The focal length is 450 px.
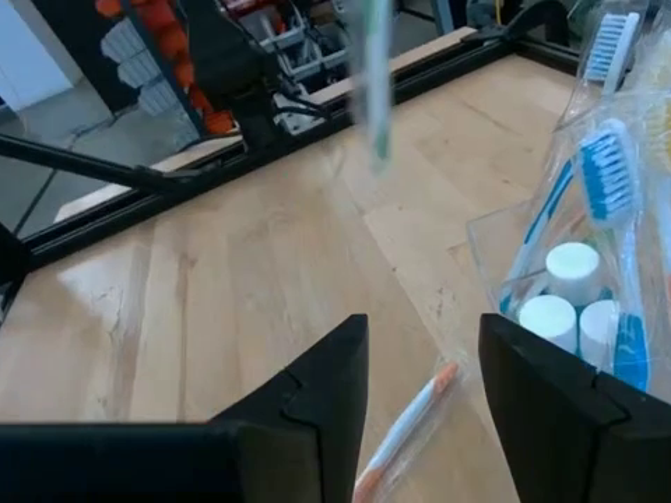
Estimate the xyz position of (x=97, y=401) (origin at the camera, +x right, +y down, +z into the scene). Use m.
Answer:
(-0.194, 0.123, 0.388)

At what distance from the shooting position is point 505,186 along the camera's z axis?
402 mm

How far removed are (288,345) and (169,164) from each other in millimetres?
470

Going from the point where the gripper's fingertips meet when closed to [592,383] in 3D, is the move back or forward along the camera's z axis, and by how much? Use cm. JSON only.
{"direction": "back", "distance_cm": 4.2}

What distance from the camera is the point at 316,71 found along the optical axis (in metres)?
2.071

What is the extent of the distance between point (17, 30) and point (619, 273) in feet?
17.165

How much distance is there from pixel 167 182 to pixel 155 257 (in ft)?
0.389

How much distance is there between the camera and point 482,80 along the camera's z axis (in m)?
0.582

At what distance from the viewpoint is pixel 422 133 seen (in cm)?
53.2

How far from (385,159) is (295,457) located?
48.2cm

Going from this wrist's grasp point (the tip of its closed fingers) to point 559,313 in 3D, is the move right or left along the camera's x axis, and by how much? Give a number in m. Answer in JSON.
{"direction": "right", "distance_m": 0.070}

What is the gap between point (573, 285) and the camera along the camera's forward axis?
18.6 centimetres

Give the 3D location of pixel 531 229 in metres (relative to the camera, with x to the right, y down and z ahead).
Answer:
(0.110, -0.012, 0.243)

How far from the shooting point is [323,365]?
77 millimetres

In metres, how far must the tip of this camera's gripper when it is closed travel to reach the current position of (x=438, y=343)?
0.207

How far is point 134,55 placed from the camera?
7.611 feet

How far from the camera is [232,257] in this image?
1.567 ft

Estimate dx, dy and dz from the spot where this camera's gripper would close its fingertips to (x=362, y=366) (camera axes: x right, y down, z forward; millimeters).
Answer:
(-16, 3, -19)

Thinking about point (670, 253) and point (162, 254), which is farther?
point (162, 254)

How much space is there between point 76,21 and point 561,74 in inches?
155.55

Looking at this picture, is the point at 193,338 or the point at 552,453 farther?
the point at 193,338

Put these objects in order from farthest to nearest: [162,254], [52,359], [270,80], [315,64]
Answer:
[315,64], [270,80], [162,254], [52,359]

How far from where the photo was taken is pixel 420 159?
0.488 m

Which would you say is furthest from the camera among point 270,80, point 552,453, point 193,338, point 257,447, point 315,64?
point 315,64

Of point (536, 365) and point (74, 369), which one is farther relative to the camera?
point (74, 369)

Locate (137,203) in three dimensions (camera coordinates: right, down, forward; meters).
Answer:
(-0.255, -0.063, 0.616)

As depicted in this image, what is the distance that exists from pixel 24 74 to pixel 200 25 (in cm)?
477.3
